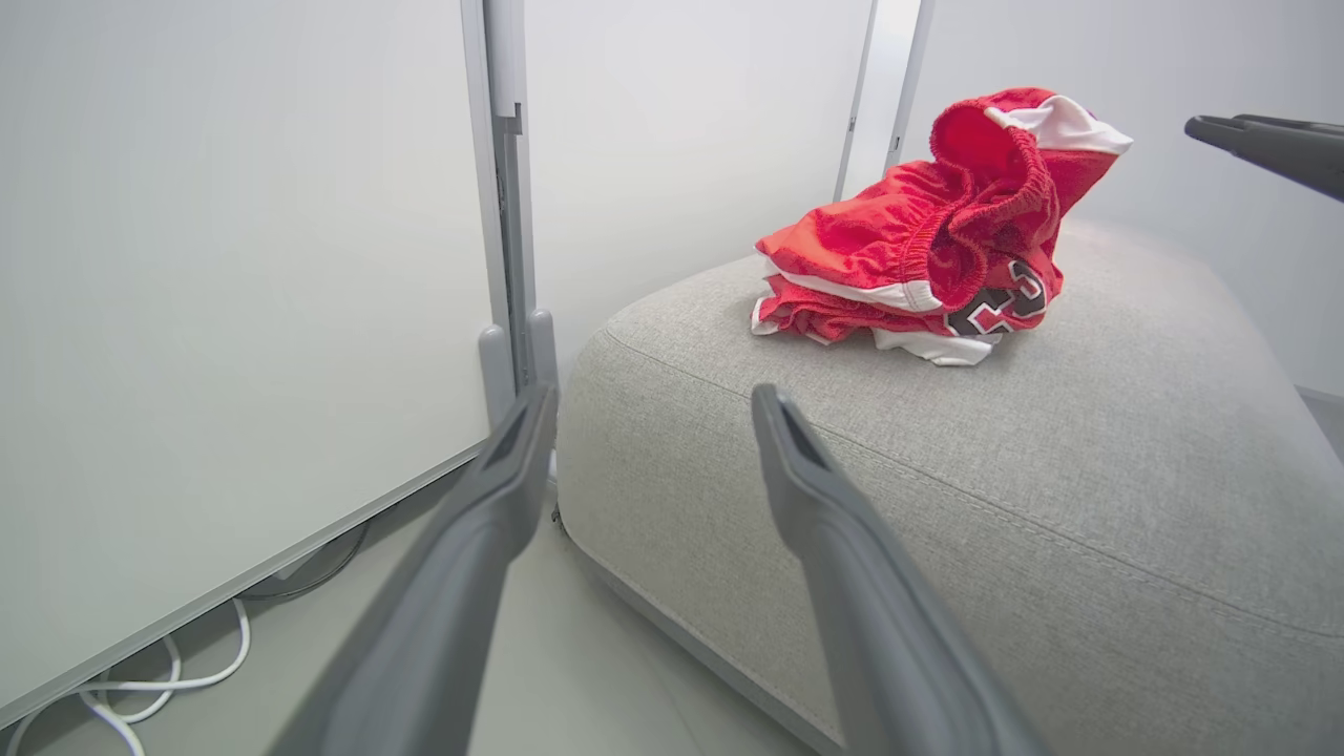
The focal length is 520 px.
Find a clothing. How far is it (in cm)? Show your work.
Location: (908, 225)
Edge pixels: (893, 166), (1010, 332)
Apparent size = sqrt((1010 - 893)^2 + (332 - 166)^2) = 203 px
True size: about 14.1 cm
Depth = focal length * true size / apparent size = 520 * 14.1 / 203 = 36.1 cm
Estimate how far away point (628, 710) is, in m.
0.488
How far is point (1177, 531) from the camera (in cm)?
24.4
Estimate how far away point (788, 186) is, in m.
1.212
